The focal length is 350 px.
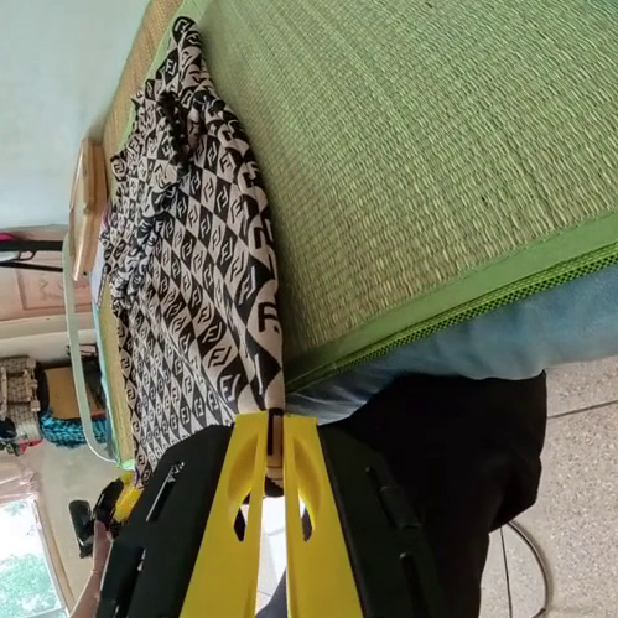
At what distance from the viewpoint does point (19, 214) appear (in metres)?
1.02

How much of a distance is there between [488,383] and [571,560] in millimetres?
599

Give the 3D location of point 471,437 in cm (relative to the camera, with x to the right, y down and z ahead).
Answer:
(9.7, 6.8, 18.2)

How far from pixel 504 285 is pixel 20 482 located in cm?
311.0

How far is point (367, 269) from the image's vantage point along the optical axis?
0.685 feet

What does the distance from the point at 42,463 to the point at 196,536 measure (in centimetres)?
303.8

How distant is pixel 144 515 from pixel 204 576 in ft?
0.07

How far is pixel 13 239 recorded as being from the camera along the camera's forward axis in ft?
3.48

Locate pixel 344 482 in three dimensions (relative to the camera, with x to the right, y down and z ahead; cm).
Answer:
(1.0, 4.3, 8.1)

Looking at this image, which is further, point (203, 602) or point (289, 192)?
point (289, 192)

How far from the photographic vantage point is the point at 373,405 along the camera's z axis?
0.716 ft

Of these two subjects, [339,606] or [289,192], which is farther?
[289,192]

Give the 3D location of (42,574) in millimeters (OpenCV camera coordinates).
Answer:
(-2213, 1973, 1703)

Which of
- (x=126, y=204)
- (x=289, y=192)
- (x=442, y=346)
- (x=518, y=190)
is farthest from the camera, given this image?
(x=126, y=204)

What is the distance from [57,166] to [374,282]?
121.5cm

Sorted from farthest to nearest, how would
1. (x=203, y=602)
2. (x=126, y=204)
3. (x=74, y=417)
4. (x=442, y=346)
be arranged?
(x=74, y=417) → (x=126, y=204) → (x=442, y=346) → (x=203, y=602)

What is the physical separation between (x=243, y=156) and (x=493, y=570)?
0.84m

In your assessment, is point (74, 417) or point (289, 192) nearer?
point (289, 192)

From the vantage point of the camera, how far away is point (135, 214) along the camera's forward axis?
23.09 inches

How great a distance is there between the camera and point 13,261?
3.640ft

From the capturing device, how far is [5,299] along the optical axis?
1.42 m

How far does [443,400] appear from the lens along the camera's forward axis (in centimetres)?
19.8

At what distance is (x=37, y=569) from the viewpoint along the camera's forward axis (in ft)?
5.58
